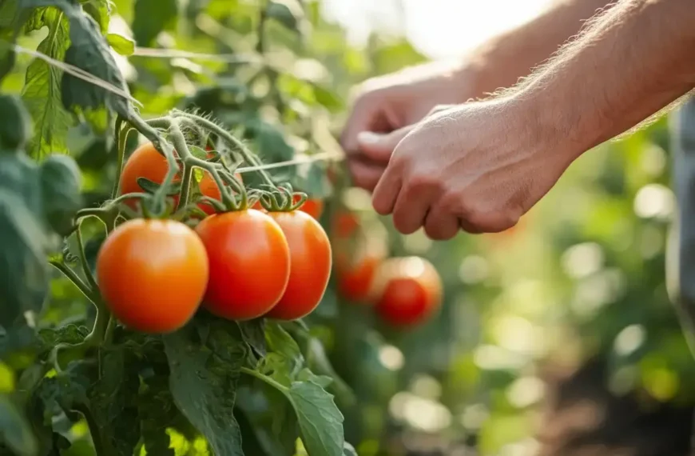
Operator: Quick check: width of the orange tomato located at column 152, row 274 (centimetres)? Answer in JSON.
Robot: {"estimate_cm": 6.5}
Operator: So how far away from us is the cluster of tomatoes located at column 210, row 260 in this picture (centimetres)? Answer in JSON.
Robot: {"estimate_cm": 76.9}
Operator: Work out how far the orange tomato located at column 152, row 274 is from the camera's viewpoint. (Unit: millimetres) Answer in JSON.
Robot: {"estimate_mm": 723}
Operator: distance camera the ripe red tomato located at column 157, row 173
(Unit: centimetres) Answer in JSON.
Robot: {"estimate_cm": 80.9}
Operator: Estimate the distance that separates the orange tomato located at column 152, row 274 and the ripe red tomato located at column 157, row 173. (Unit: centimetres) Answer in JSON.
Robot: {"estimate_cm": 10.4}
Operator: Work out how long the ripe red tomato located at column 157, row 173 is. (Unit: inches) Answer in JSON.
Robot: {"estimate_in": 2.9}
